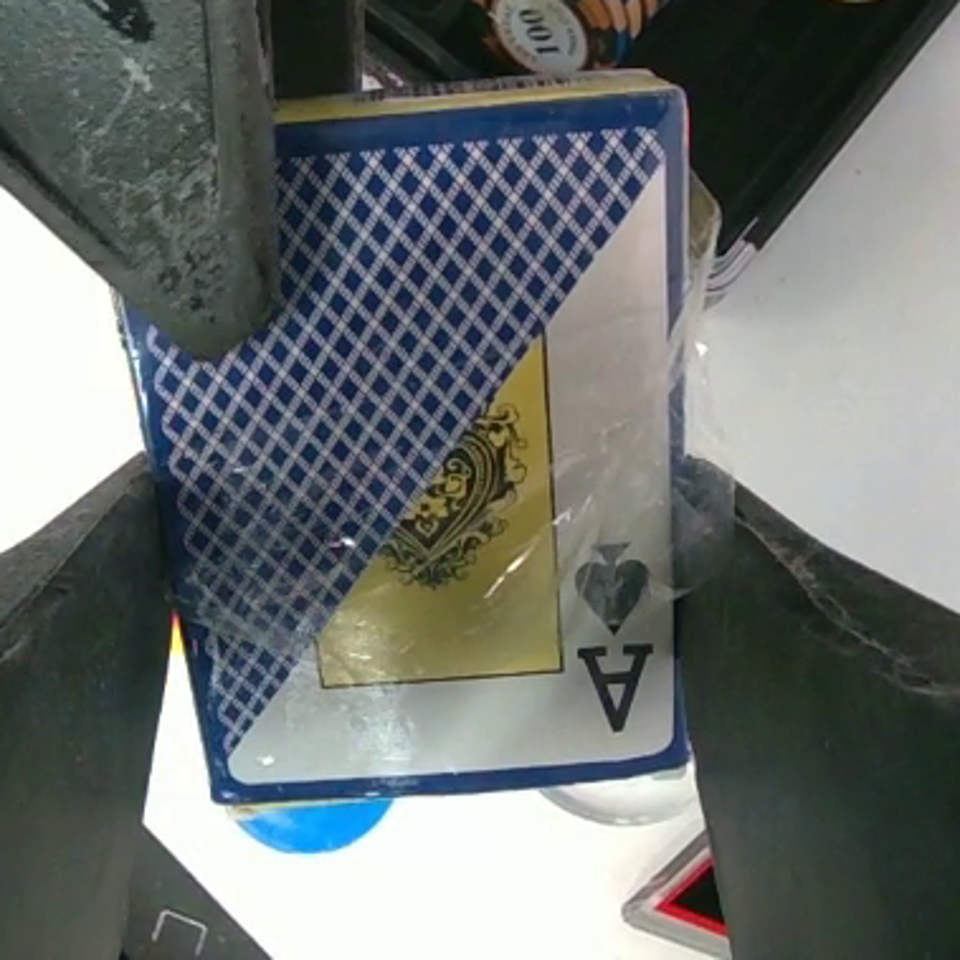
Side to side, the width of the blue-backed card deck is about 6cm.
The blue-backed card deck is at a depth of 13cm.
